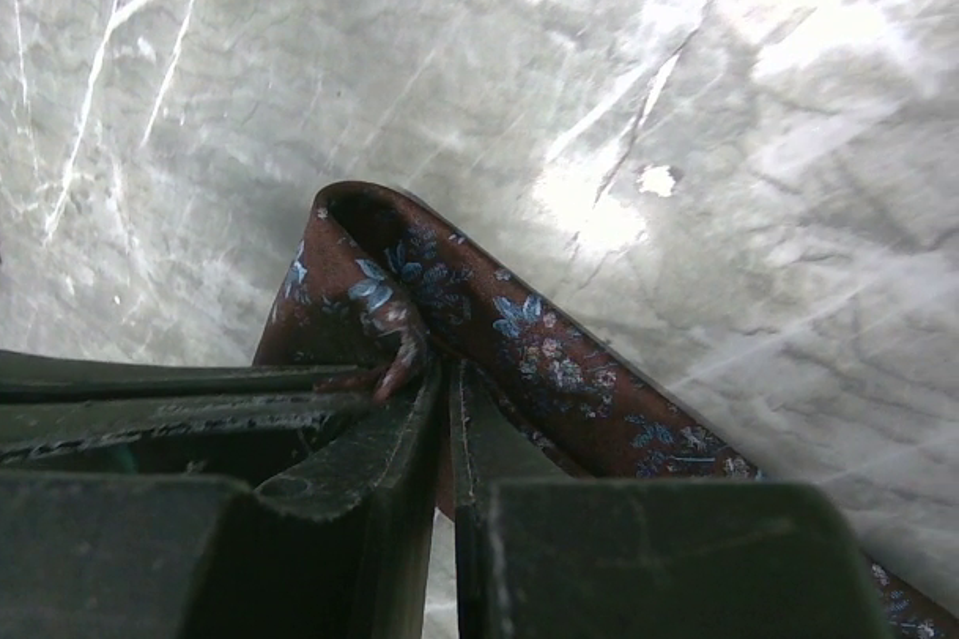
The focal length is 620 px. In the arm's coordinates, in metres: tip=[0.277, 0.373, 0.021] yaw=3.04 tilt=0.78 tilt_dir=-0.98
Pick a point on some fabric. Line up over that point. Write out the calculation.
Fabric: at (389, 290)
Where the gripper would land: (444, 375)
Error right in the picture ≈ -0.005 m
Error up in the picture ≈ 0.025 m
Picture right, in the arm's axes = (cos(yaw), sin(yaw)) = (cos(3.04), sin(3.04)) = (-0.995, 0.101)
Picture up, in the arm's axes = (-sin(yaw), cos(yaw)) = (-0.101, -0.995)
Move = error right * picture right + error up * picture up = -0.005 * (-0.995, 0.101) + 0.025 * (-0.101, -0.995) = (0.002, -0.025) m
New position = tip + move = (0.277, 0.373) + (0.002, -0.025) = (0.279, 0.348) m
Length of the move = sqrt(0.002^2 + (-0.025)^2) = 0.025 m
Lined up already (within 0.02 m)? 0.025 >= 0.02, so no
